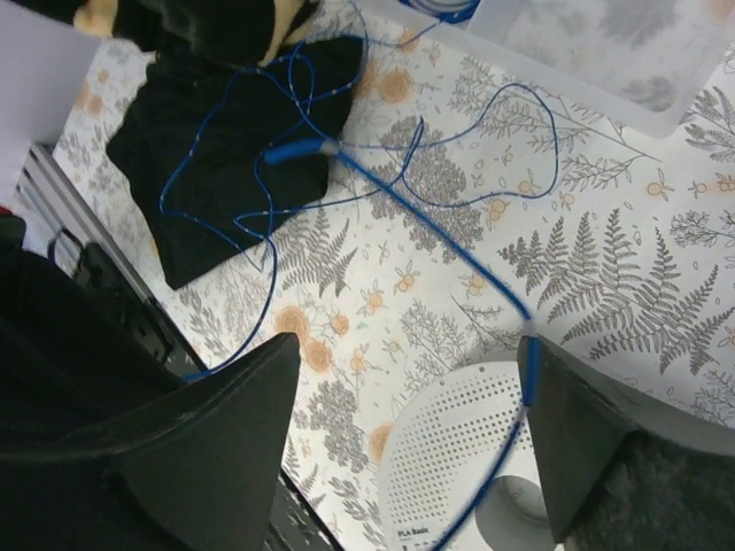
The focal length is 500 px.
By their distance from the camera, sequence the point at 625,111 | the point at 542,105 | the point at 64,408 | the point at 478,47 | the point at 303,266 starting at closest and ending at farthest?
the point at 64,408 → the point at 625,111 → the point at 542,105 → the point at 478,47 → the point at 303,266

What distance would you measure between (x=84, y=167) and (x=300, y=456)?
0.481 meters

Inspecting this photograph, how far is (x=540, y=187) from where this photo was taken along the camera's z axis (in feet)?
1.178

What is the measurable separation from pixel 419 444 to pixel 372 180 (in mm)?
225

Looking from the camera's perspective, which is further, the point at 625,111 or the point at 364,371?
the point at 364,371

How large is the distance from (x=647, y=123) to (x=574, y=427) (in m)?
0.299

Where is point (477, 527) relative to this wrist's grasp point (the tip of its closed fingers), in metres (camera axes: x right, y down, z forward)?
(0.059, 0.145, 0.168)

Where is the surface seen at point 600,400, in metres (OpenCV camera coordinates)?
(0.043, 0.023, 0.087)

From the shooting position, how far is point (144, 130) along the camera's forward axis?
549mm

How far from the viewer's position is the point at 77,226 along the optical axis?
68.3 cm

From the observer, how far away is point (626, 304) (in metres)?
0.326

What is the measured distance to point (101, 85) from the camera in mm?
658

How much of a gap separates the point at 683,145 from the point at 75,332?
0.347 meters

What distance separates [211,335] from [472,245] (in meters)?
0.307

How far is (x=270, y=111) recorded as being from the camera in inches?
18.46

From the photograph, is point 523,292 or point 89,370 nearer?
point 89,370

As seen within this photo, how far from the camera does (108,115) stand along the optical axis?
0.650 meters

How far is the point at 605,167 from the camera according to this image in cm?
33.4

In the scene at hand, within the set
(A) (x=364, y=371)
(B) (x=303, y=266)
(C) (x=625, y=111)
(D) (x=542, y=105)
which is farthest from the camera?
(B) (x=303, y=266)

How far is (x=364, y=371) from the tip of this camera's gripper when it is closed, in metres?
0.300

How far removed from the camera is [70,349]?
13.9 centimetres

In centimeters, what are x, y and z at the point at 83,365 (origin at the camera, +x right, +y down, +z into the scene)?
(-7.4, 2.4, 13.5)

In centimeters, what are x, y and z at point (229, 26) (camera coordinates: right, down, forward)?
(-11.7, -21.1, 43.4)

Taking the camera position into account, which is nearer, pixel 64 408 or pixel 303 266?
pixel 64 408

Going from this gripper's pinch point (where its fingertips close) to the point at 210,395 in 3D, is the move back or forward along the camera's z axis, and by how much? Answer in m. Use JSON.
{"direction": "back", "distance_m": 0.053}

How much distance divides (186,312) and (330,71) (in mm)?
305

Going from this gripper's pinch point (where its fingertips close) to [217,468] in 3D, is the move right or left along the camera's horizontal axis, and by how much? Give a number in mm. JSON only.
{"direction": "left", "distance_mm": 40}
